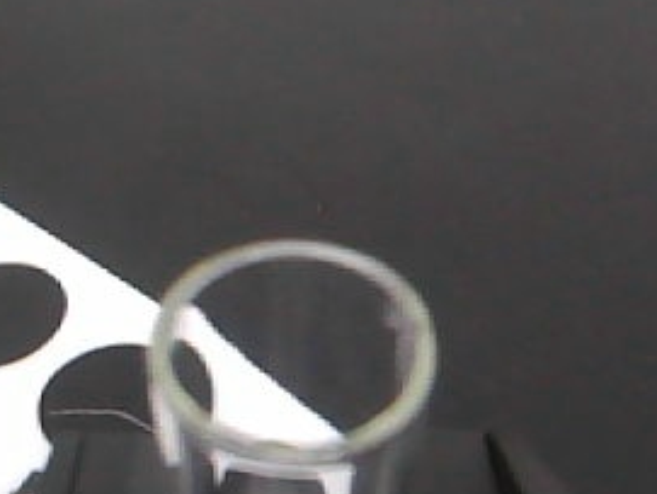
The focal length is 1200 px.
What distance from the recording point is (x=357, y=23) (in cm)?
42.9

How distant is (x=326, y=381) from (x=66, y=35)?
345 mm

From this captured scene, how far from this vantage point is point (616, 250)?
13.61 inches

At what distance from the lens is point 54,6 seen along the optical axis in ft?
1.435

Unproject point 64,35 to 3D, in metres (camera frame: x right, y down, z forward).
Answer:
(-0.095, -0.076, 0.423)

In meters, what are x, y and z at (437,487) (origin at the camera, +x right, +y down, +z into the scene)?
(0.010, 0.022, 0.109)

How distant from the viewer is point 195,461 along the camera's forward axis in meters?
0.085

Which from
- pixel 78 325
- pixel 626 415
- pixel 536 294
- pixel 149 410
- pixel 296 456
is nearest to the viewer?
pixel 296 456

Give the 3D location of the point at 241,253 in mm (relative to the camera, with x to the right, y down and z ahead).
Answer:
(-11, 1, 156)

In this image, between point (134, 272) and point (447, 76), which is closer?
point (134, 272)

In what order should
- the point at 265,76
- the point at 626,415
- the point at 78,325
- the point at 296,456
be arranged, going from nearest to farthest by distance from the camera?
1. the point at 296,456
2. the point at 78,325
3. the point at 626,415
4. the point at 265,76

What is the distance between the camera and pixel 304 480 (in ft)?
0.274

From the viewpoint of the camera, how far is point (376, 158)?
1.229 ft

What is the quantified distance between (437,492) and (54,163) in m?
0.284

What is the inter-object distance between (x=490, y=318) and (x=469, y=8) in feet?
0.503

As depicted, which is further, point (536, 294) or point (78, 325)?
point (536, 294)

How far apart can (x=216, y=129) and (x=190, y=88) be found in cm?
2.5

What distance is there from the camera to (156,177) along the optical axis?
1.205ft

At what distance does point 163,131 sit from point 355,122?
0.062 meters

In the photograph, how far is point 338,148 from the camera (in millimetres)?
377

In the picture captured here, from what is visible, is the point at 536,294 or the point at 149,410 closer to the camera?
the point at 149,410

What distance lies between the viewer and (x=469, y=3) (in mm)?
438

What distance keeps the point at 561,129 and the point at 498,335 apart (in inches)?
3.62
